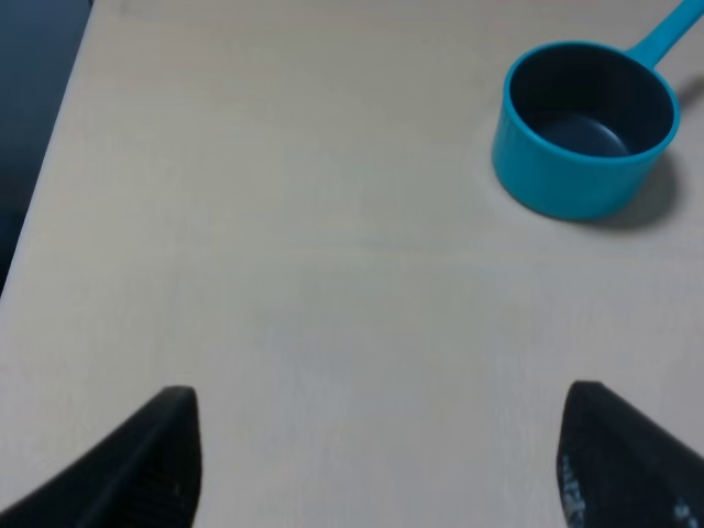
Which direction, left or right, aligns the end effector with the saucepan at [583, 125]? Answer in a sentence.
The side of the gripper that the saucepan at [583, 125] is on is the right.
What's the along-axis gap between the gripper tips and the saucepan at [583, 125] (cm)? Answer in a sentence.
Counting only the direction the gripper points, the saucepan at [583, 125] is ahead of the jaw tips by 39.5 cm.
